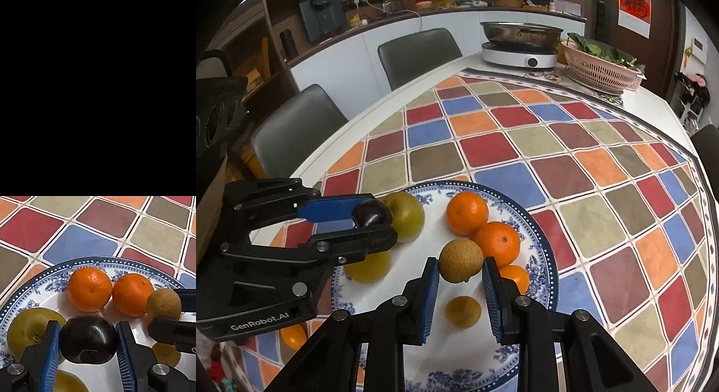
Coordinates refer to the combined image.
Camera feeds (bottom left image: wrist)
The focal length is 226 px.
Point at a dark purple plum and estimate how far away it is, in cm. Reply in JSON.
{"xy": [88, 340], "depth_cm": 10.3}
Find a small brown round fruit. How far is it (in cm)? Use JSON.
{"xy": [162, 304], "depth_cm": 14.1}
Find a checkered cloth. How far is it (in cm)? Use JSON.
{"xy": [35, 212], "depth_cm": 29.5}
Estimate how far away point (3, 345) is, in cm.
17.0
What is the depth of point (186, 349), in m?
0.116
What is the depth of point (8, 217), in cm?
28.5
